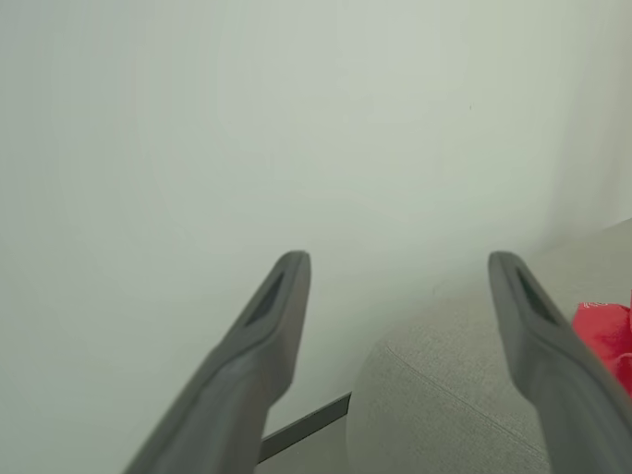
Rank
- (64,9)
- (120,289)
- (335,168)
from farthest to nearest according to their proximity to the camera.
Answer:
(335,168), (120,289), (64,9)

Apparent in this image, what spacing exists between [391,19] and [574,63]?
0.63m

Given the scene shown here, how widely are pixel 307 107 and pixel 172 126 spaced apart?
0.652ft

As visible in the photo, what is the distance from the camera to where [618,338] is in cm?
40.9

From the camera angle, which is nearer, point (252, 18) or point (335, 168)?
point (252, 18)

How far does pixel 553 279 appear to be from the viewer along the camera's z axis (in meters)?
0.70

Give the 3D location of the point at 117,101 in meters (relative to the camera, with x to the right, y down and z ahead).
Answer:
(-0.232, -0.163, 0.587)

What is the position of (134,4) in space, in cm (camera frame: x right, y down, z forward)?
(-20.8, -27.2, 56.5)

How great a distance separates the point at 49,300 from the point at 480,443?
535 mm

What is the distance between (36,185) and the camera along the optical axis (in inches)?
22.53

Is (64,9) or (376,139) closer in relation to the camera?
(64,9)

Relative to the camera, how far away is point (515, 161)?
1026mm

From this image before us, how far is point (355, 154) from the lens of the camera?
0.79m

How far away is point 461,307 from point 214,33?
49.8 centimetres

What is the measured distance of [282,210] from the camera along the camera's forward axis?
75.0cm

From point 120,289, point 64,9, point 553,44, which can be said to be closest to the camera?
point 64,9

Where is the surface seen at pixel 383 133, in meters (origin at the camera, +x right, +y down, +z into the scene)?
(0.123, -0.187, 0.804)

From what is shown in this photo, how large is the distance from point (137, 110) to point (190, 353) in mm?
360

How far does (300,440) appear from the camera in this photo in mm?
916

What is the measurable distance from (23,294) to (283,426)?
1.620 ft

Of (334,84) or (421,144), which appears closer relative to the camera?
(334,84)

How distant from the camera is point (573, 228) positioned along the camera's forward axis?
126.1 centimetres

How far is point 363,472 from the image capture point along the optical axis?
621mm
